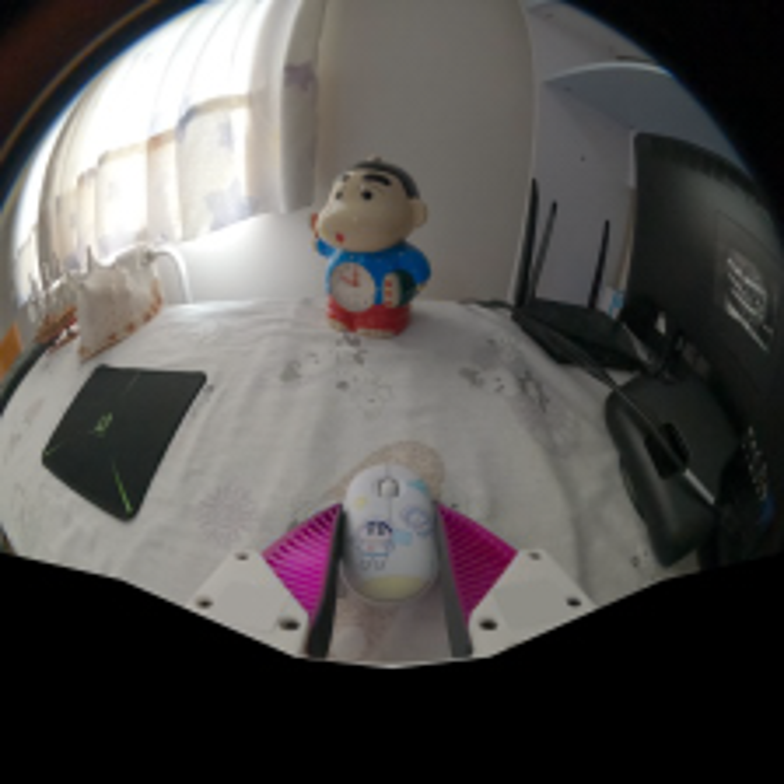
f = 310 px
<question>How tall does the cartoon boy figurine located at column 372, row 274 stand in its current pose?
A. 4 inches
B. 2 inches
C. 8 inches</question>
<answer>C</answer>
